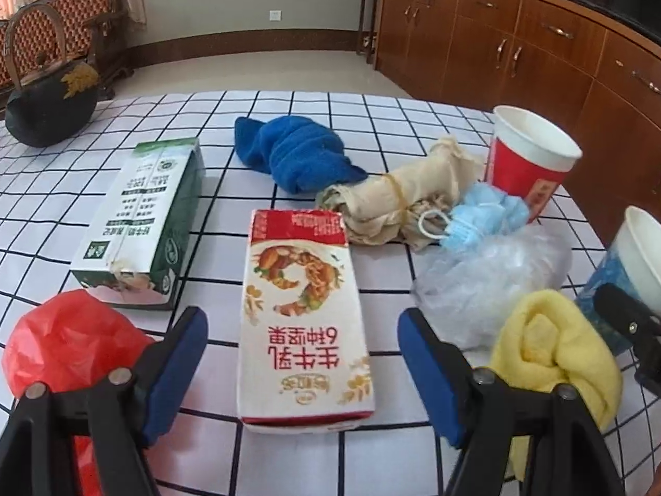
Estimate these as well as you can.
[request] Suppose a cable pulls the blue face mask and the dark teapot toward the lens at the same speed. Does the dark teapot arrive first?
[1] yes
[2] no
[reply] [2]
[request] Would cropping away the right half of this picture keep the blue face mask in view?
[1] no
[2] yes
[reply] [1]
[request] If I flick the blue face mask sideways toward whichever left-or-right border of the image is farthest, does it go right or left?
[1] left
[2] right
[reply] [1]
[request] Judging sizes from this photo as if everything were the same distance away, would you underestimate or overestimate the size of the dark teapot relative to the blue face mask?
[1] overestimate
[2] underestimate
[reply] [2]
